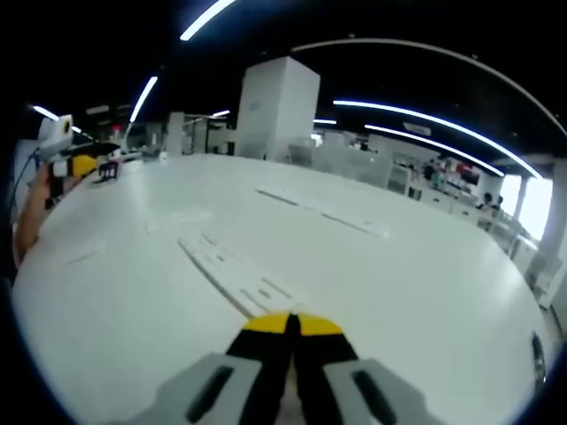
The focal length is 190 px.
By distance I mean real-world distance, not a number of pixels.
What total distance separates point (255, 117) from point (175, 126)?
327.6 cm

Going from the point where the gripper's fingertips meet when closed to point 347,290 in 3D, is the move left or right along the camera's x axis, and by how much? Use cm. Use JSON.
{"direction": "right", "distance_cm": 4.0}

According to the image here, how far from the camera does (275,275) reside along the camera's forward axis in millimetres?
161

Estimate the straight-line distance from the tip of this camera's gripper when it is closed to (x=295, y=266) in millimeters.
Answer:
52

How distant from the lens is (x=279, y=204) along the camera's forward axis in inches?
13.74

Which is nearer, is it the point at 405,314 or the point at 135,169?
the point at 405,314

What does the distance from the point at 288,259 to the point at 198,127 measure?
228.65 inches

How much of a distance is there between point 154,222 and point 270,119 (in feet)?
9.343

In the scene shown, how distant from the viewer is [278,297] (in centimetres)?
13.8

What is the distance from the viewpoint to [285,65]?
214.3 centimetres

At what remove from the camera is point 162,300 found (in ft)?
0.353

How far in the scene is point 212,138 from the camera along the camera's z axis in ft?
14.438

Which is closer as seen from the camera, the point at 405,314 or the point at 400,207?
the point at 405,314

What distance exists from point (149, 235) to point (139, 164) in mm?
973

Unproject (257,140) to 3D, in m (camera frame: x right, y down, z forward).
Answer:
(-0.524, -1.381, 2.786)

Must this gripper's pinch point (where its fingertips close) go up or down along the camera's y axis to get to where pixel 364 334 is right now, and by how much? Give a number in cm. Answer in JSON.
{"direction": "down", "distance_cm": 2.3}

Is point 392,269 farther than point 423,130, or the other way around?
point 423,130

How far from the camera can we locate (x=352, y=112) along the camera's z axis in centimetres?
452.5

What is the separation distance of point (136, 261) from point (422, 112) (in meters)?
5.203

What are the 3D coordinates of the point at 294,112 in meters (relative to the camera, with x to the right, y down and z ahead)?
(0.084, -1.862, 2.693)

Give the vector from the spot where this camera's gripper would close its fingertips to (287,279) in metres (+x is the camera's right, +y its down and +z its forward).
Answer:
(-0.013, -0.008, 0.031)

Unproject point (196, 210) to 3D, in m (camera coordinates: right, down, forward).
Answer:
(-0.149, -0.024, 0.271)

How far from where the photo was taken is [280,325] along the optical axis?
89mm

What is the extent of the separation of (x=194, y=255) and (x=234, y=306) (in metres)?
0.077

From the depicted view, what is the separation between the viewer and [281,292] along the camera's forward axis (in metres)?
0.142

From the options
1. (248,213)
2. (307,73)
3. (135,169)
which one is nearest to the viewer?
(248,213)

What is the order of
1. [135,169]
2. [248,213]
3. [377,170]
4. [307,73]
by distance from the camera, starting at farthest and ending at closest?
[307,73] > [377,170] > [135,169] > [248,213]
